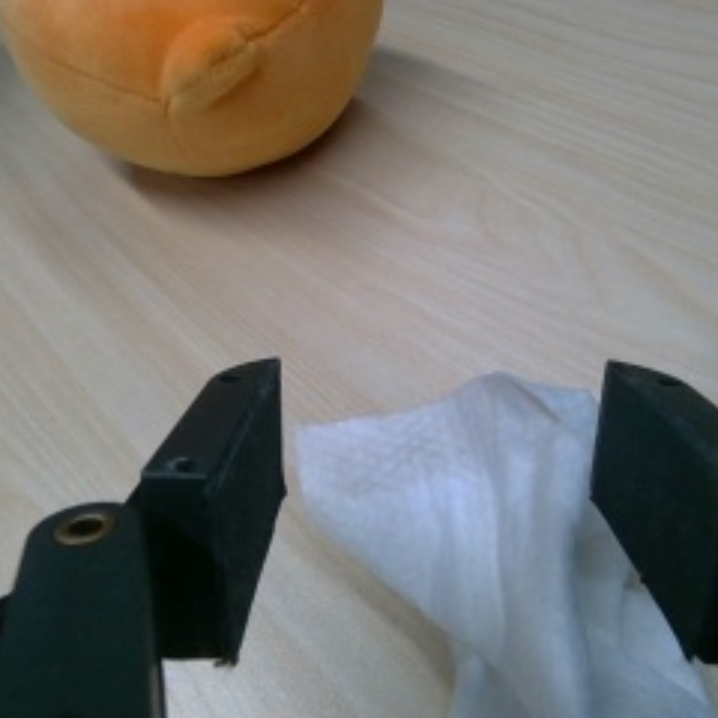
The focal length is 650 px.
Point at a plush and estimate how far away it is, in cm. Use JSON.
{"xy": [201, 85], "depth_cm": 20.1}
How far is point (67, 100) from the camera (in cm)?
22.0
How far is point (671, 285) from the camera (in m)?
0.193
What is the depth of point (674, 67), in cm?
26.1
